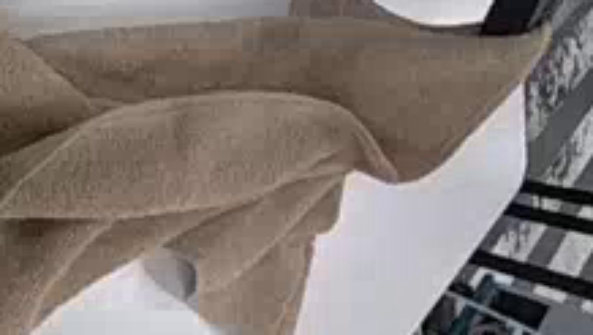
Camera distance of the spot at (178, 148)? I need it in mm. ~308 mm
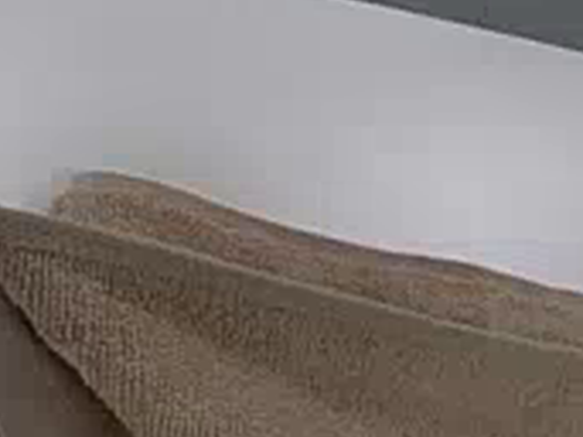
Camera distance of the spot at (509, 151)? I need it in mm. ~385 mm
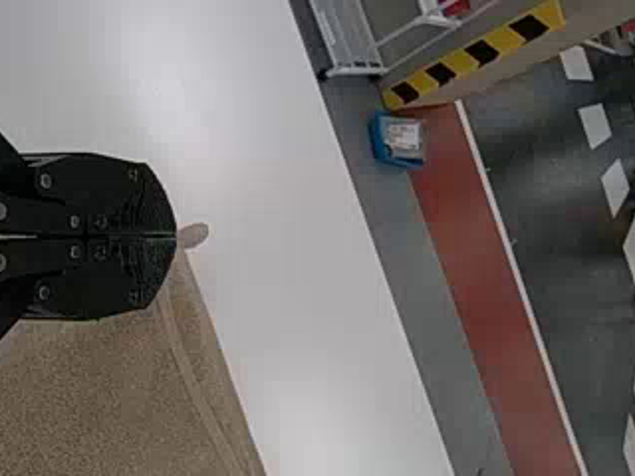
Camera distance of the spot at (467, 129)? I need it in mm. ~2741 mm
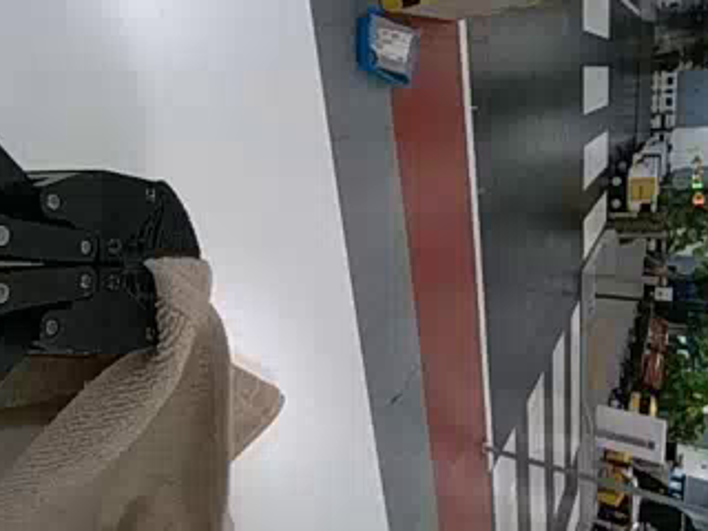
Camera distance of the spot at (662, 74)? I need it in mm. ~12237 mm
